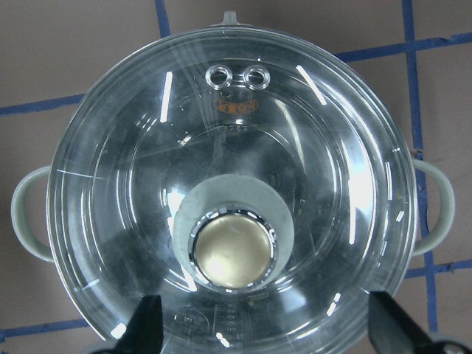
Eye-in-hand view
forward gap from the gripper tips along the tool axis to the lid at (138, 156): 10.7 centimeters
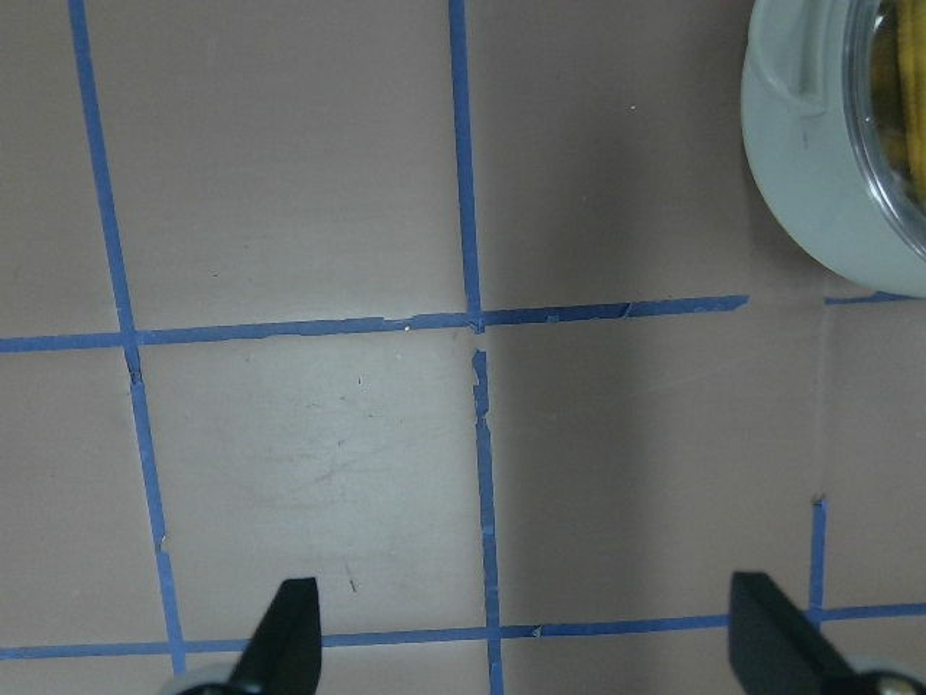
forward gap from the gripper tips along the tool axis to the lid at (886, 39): 22.7 centimeters
